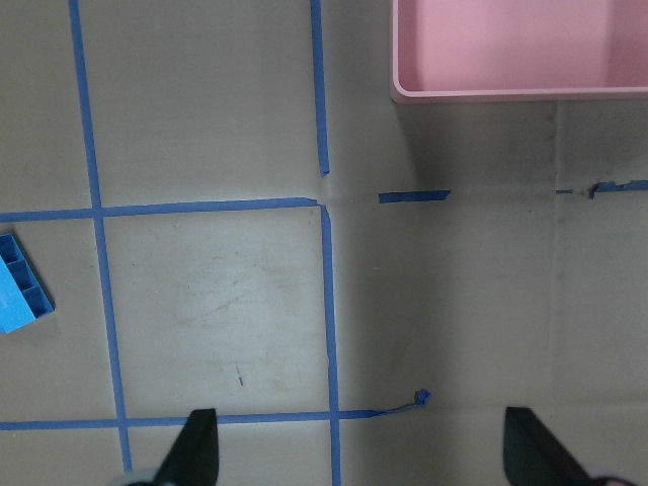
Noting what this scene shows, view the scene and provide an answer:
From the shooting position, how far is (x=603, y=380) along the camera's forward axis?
0.516 m

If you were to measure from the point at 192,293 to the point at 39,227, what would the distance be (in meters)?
0.176

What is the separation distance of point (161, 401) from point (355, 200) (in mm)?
312

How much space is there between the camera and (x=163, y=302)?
0.508 m

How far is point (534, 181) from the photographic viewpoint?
0.482 m

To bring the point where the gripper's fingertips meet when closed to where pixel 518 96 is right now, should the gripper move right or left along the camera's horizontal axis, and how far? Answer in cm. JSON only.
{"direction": "right", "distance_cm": 15.6}

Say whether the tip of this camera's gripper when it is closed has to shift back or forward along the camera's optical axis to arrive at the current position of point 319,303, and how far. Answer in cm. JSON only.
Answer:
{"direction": "forward", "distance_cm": 34.5}

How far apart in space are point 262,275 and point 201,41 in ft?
0.805

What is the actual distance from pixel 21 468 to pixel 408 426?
17.75 inches

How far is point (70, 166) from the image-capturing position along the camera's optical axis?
1.595ft

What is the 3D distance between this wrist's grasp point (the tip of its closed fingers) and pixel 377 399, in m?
0.383

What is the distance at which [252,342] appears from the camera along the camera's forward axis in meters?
0.514

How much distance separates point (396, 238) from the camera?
49.4cm

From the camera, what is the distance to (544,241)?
492 millimetres

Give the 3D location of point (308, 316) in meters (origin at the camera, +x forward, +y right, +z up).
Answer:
(0.508, -0.022, -0.081)

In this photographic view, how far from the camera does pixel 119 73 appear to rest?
471mm

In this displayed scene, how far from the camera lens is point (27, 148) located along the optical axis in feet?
1.586

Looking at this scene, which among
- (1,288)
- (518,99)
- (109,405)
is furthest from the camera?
(109,405)

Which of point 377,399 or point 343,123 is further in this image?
point 377,399

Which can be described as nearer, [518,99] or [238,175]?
[518,99]

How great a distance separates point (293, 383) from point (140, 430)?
18.5cm

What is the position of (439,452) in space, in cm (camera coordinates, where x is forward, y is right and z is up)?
(53.2, 12.7, -23.9)

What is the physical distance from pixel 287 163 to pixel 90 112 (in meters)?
0.206

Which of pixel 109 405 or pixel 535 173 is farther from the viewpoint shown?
pixel 109 405

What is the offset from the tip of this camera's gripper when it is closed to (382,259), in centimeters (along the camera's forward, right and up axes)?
(33.7, 4.5, 4.0)

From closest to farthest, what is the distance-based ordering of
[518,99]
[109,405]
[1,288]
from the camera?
[518,99] < [1,288] < [109,405]

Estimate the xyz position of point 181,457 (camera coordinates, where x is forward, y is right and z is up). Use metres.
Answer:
(0.116, -0.036, -0.053)
